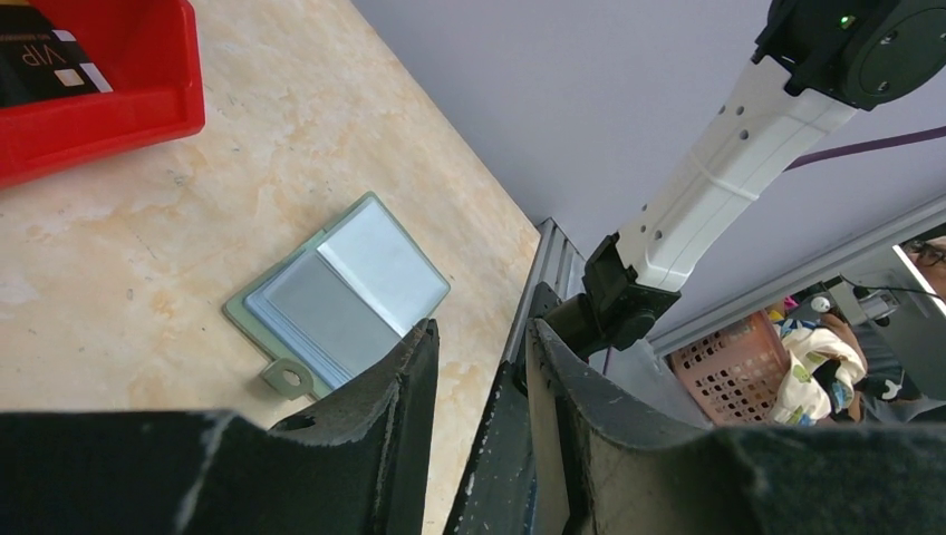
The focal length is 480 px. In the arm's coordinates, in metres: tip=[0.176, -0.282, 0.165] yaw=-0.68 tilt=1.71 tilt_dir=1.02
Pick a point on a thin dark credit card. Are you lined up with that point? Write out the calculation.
Thin dark credit card: pixel (47, 69)
Going straight down, the gripper lands at: (241, 498)
Error right in the picture ≈ -0.182 m
Error up in the picture ≈ 0.147 m
Picture right, in the arm's axes = (cos(yaw), sin(yaw)) = (cos(-0.68), sin(-0.68)) = (0.778, -0.629)
Picture up, in the arm's axes = (-sin(yaw), cos(yaw)) = (0.629, 0.778)
Move = error right × picture right + error up × picture up = -0.182 × (0.778, -0.629) + 0.147 × (0.629, 0.778) = (-0.049, 0.229) m
New position = tip + move = (0.176, -0.282) + (-0.049, 0.229) = (0.127, -0.053) m
Distance to move = √((-0.049)² + 0.229²) = 0.234 m
Lined up (within 0.02 m)? 0.234 ≥ 0.02, so no
